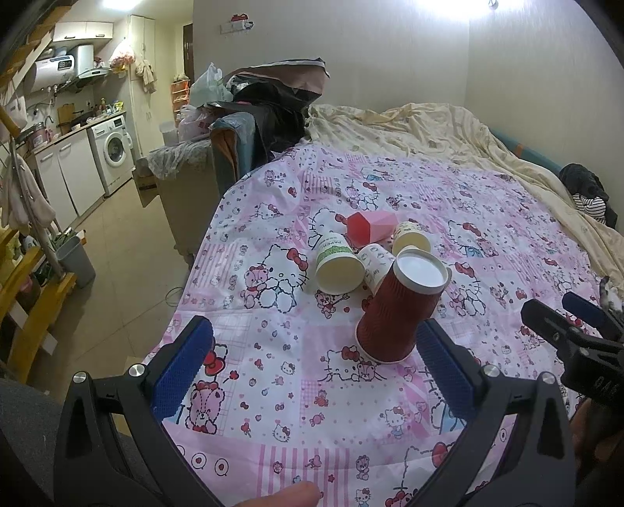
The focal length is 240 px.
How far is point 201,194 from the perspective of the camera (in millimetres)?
771

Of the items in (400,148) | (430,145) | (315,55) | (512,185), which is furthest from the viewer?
(315,55)

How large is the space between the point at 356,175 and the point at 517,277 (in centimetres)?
54.0

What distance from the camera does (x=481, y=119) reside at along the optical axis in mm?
1248

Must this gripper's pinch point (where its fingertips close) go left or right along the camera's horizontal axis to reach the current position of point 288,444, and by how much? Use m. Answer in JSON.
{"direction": "left", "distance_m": 0.024}

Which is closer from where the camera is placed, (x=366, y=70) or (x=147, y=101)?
(x=366, y=70)

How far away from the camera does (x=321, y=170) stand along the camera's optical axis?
71.3 cm

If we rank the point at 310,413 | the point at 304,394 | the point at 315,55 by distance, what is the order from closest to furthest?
1. the point at 310,413
2. the point at 304,394
3. the point at 315,55

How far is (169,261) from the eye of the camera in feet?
3.65

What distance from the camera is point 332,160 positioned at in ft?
2.64

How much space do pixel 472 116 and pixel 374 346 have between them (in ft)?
5.61

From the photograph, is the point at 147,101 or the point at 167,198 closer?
the point at 167,198

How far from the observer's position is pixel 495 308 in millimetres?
334

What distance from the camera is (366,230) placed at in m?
0.42

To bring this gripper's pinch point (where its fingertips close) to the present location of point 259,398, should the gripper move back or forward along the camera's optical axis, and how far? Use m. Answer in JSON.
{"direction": "forward", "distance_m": 0.079}

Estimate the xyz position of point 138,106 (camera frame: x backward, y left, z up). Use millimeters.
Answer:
(-1908, 2092, 1717)

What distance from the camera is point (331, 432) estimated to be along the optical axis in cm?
18.5

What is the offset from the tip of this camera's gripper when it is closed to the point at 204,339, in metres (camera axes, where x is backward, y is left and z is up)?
(0.033, 0.050, -0.006)

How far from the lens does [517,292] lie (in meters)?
0.35

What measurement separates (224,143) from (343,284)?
1.390 ft

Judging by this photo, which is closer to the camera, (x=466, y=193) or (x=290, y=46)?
(x=466, y=193)

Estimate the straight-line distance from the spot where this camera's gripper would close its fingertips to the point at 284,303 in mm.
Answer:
203

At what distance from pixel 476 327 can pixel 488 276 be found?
0.482 feet

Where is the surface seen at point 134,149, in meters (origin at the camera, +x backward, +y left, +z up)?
(-2.092, 2.141, 1.197)

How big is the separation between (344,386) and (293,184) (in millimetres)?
484

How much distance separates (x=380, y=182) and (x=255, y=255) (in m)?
0.45

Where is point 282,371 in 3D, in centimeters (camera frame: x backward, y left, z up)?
(-24.8, 3.6, -13.8)
